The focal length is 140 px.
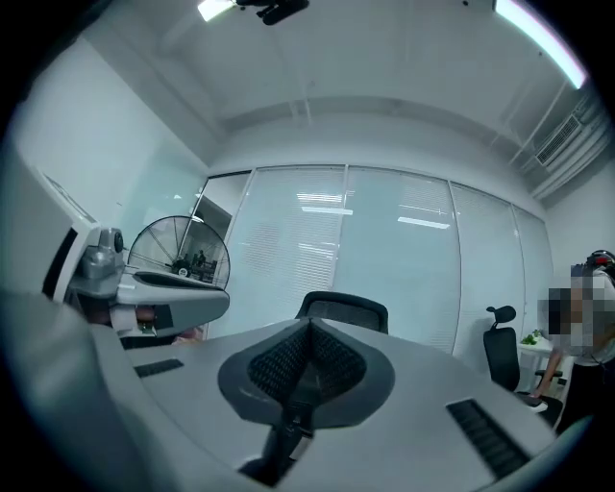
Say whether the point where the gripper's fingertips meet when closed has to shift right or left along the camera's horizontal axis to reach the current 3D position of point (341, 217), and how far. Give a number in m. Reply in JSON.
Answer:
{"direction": "right", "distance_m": 0.288}

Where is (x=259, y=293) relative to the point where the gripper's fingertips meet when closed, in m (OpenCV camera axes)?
(-0.421, 0.377, 1.105)

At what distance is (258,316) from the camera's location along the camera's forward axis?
45.71 inches

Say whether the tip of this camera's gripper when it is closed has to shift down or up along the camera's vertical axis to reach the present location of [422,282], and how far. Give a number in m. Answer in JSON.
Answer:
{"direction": "down", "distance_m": 0.237}

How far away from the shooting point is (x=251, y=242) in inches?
53.81

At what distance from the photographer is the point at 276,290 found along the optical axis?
46.70 inches

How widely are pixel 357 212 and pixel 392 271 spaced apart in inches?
21.62

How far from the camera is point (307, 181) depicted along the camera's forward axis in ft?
4.54

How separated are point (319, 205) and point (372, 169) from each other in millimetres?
632

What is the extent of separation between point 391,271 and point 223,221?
1.86 m

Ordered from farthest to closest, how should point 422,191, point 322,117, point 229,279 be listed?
1. point 322,117
2. point 229,279
3. point 422,191

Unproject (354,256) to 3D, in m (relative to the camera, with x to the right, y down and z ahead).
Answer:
(0.356, 0.088, 1.104)

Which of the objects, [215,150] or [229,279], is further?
[215,150]

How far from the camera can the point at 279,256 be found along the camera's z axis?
49.59 inches

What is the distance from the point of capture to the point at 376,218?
44.41 inches

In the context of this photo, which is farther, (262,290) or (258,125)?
(258,125)

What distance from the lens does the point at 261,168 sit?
1.58 meters

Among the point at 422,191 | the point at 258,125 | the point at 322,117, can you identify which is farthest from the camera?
the point at 258,125

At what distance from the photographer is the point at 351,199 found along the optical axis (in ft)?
4.01

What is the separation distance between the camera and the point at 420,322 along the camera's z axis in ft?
2.78

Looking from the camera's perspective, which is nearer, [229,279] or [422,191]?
[422,191]

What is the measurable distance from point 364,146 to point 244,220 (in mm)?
1510

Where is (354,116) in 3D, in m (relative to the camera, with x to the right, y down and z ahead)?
(0.596, -1.678, 1.490)

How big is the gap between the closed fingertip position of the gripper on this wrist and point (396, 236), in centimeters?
118.7

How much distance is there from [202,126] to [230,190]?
1.53 metres

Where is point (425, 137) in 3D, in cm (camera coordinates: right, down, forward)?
(135.0, -124.0, 117.8)

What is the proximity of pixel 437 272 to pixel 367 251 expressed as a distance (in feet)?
1.96
